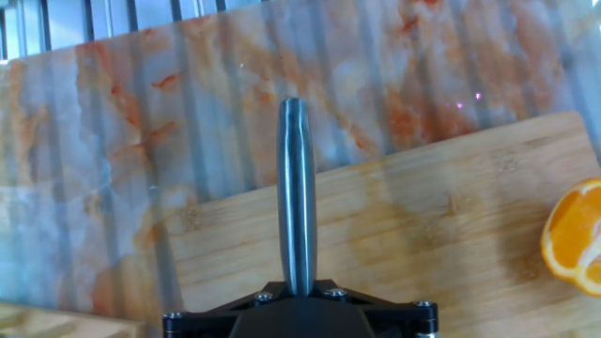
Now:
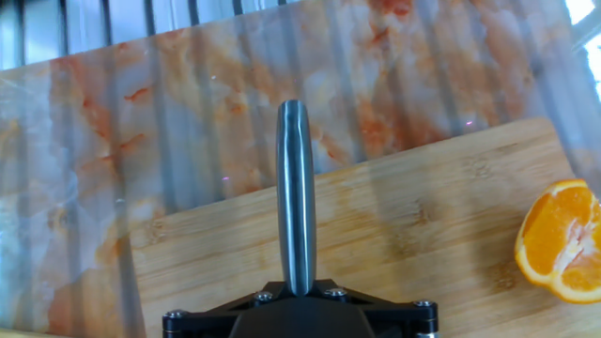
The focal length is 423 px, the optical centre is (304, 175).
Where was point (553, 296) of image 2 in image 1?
[575, 288]
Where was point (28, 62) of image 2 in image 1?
[53, 47]
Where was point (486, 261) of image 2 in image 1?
[512, 253]
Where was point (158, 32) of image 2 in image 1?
[184, 18]
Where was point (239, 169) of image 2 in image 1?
[269, 159]
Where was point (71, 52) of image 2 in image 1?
[96, 37]
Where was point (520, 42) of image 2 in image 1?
[551, 33]
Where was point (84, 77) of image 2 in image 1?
[112, 63]
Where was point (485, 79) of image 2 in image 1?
[514, 70]
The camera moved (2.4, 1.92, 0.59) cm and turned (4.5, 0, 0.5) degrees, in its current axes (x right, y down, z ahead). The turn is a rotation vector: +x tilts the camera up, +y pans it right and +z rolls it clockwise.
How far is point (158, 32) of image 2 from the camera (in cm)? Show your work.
In image 1: (184, 18)
Lens distortion: small
Corrected for the turn = (184, 18) rotated by (-4.5, 0, -0.5) degrees = (186, 56)
Parallax in x = 186 - 158 = 28 px
Pixels from centre = 186 - 304 = -118 px
Depth = (focal length * move right - pixels from centre * move ahead) / parallax = (423 * 2.4 - (-118) * 0.59) / 28 = (1015.2 - (-69.62)) / 28 = 1084.82 / 28 = 38.7 cm
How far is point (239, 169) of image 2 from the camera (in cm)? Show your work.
In image 1: (269, 159)
Lens distortion: small
Corrected for the turn = (269, 159) rotated by (-4.5, 0, -0.5) degrees = (269, 193)
Parallax in x = 269 - 239 = 30 px
Pixels from centre = 269 - 304 = -35 px
Depth = (focal length * move right - pixels from centre * move ahead) / parallax = (423 * 2.4 - (-35) * 0.59) / 30 = (1015.2 - (-20.65)) / 30 = 1035.85 / 30 = 34.5 cm
